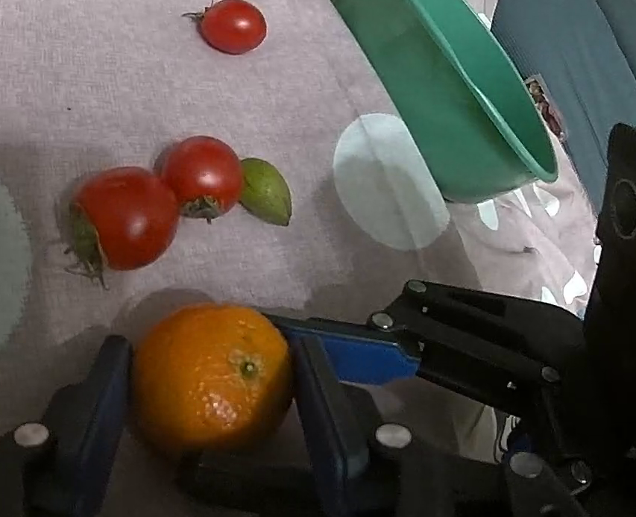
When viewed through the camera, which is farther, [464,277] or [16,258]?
[464,277]

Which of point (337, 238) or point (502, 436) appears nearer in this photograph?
point (337, 238)

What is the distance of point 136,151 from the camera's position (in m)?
0.148

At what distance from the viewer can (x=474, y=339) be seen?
14.6 cm

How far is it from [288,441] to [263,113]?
5.56 inches

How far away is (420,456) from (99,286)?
97mm

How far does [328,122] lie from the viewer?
21.6 centimetres

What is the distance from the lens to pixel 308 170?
0.661 ft

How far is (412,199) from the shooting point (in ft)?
0.718

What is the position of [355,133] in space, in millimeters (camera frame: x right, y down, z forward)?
(20, -60, 219)

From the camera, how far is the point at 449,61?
21.1 cm

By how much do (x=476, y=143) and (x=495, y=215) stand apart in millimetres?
168

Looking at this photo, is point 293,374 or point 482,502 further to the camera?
point 293,374

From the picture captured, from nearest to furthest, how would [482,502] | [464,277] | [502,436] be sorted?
[482,502] < [464,277] < [502,436]

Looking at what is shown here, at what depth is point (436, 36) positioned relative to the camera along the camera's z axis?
21.0cm

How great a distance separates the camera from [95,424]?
7.7cm

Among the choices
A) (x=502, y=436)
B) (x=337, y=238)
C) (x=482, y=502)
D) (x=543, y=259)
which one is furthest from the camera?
(x=543, y=259)

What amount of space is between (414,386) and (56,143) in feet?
0.531

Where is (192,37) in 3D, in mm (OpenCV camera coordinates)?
(-56, -105, 194)

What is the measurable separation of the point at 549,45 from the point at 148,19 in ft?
2.685

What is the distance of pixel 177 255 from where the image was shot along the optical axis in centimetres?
14.4

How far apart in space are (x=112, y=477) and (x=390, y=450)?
6.8cm

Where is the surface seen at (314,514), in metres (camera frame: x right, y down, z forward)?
(0.002, 0.056, 0.090)
